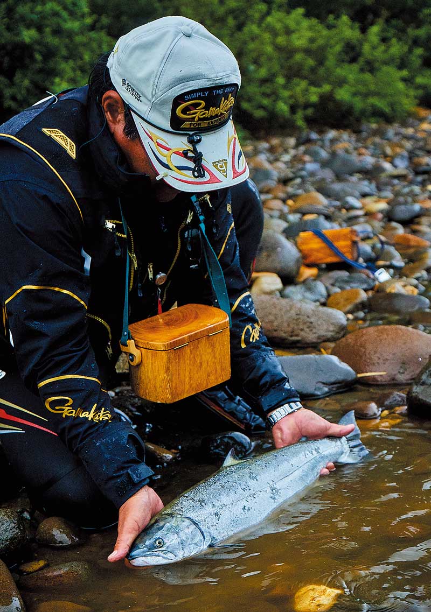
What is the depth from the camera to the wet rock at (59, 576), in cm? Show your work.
Edges: (20, 586), (91, 569)
Real size across the line of sight ≈ 30.3 cm
Size in pixels = √((91 - 20)² + (586 - 569)²) = 73 px
Focal length ≈ 720 px
Distance = focal length × real size / size in pixels = 720 × 30.3 / 73 = 298.8 cm
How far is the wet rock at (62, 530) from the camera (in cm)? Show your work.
Edges: (36, 528), (83, 539)
Real size across the line of sight ≈ 22.3 cm
Size in pixels = √((83 - 36)² + (539 - 528)²) = 48 px
Distance = focal length × real size / size in pixels = 720 × 22.3 / 48 = 334.5 cm
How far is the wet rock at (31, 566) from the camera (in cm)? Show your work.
Edges: (18, 570), (47, 562)
Real size across the line of sight ≈ 13.0 cm
Size in pixels = √((47 - 18)² + (570 - 562)²) = 30 px
Distance = focal length × real size / size in pixels = 720 × 13.0 / 30 = 312.0 cm
